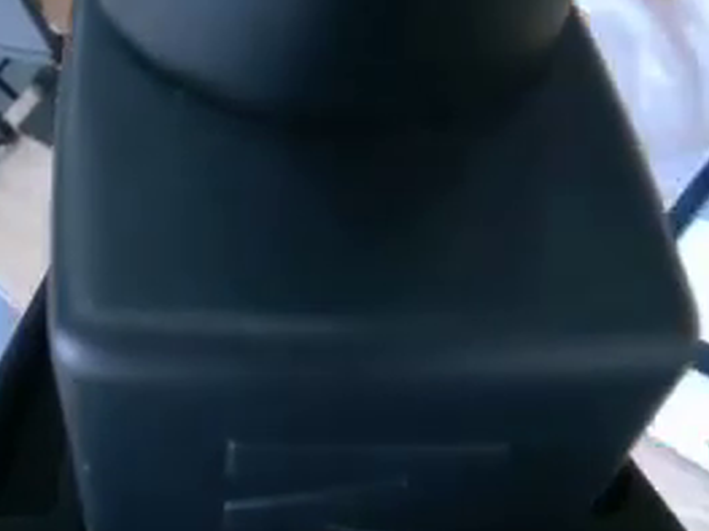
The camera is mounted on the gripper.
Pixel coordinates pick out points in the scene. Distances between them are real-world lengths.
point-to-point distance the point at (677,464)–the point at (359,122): 34.0 centimeters
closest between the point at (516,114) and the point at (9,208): The point at (516,114)
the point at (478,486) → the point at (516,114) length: 2.6 centimeters
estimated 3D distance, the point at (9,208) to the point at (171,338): 109.5 centimeters
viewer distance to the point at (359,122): 6.1 centimeters
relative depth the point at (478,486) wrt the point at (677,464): -30.1 centimeters
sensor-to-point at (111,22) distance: 6.2 centimeters
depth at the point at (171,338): 5.0 centimeters
